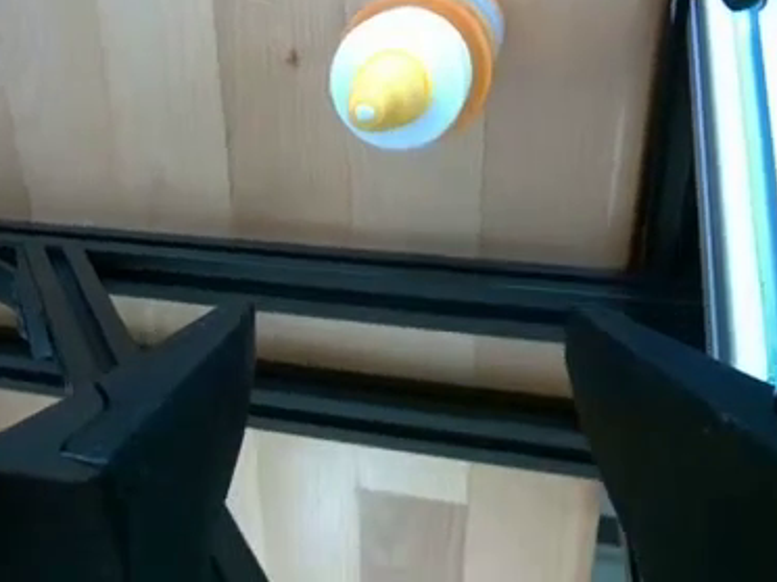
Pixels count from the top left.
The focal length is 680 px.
Seen from the wrist camera, the small yellow-capped bottle at [410, 61] is offset from the fingertips by 2 mm right.
The small yellow-capped bottle at [410, 61] lies ahead of the gripper tips, along the gripper axis, by 34 mm.
In the wrist camera image, the vertical offset of the small yellow-capped bottle at [410, 61] from the gripper's pointing line is 39 mm up.
